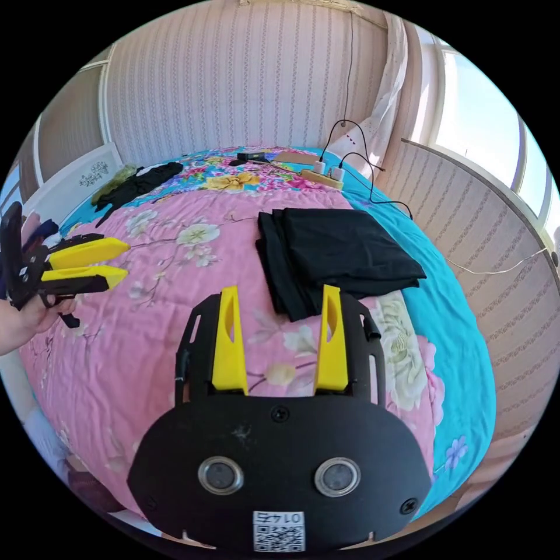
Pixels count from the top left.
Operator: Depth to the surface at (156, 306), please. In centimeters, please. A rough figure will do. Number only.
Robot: 19
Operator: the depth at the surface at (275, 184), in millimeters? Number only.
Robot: 478
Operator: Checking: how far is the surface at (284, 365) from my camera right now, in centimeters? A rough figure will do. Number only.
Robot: 16
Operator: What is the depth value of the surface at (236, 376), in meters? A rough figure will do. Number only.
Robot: 0.06
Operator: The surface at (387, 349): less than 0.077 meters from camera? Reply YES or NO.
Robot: NO
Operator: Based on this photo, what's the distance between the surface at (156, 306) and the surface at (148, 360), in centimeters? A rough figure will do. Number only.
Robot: 8
